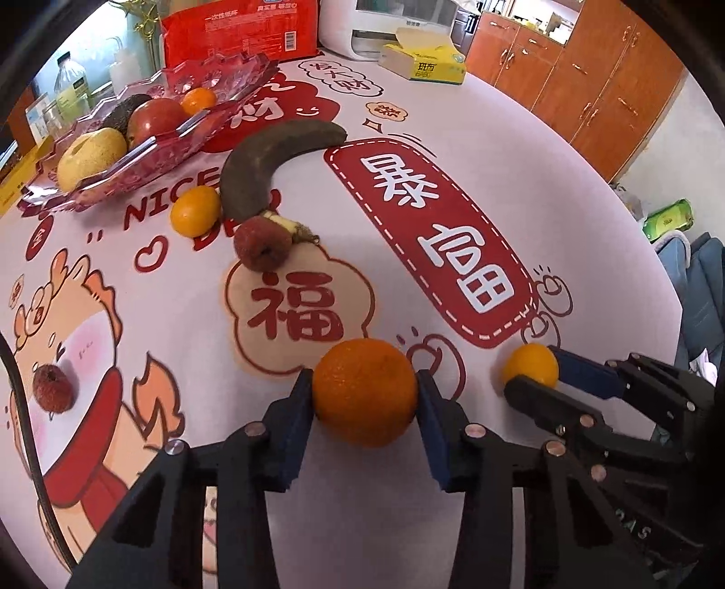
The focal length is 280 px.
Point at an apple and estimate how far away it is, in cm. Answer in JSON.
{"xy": [159, 115], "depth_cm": 13.5}
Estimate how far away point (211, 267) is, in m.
0.15
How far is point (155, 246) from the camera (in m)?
0.15
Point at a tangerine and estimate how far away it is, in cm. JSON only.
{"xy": [363, 381], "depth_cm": 9.5}
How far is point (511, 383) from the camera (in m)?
0.12
